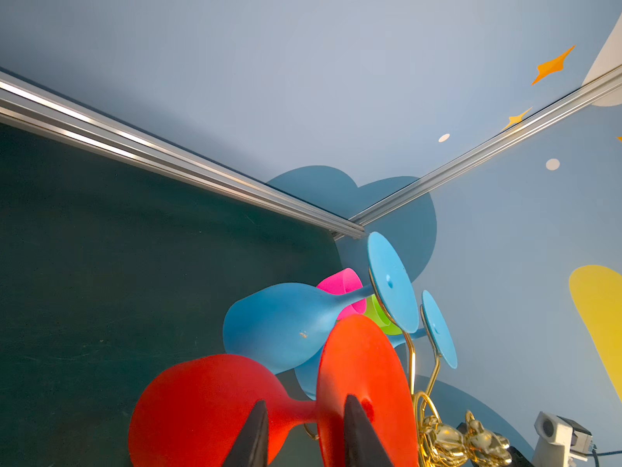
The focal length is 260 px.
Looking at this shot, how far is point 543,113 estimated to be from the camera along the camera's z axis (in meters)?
0.659

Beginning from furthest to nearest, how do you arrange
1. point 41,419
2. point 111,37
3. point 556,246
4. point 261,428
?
point 556,246 > point 111,37 > point 41,419 > point 261,428

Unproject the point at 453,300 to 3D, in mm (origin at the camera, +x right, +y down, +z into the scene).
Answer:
(399, 180, 735)

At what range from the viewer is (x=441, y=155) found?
2.319 ft

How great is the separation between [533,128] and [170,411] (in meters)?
0.879

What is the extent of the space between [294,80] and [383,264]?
11.44 inches

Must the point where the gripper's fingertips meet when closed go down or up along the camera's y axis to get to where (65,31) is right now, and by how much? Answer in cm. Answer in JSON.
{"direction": "up", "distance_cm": 23.1}

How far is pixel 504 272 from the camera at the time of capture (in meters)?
0.680

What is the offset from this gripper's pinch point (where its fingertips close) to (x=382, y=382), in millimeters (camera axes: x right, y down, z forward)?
(37, 6, 30)

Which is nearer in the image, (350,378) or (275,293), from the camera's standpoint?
(350,378)

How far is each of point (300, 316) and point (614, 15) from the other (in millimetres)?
662

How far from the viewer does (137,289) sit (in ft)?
1.089

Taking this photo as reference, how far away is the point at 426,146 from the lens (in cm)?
64.6

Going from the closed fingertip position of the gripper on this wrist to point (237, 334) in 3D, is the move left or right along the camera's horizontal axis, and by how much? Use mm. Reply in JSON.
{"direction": "left", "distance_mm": 71}

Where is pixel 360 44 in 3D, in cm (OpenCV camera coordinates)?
(6.3, -22.4, 36.3)

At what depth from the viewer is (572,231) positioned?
623 mm

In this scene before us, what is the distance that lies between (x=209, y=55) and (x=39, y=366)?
13.55 inches

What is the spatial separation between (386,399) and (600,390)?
2.572 feet

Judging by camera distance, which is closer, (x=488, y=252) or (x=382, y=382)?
(x=382, y=382)

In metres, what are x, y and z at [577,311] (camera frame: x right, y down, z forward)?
(0.603, 0.165, 0.597)

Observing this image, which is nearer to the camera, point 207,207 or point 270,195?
point 207,207

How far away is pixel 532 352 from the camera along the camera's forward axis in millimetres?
629

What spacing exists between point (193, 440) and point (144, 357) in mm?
218

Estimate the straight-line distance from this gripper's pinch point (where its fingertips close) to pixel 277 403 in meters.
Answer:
0.060

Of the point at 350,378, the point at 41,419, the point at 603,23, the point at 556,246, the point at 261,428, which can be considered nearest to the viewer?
the point at 261,428

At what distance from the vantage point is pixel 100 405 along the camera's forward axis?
0.254 metres

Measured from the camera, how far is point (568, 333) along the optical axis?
0.600 meters
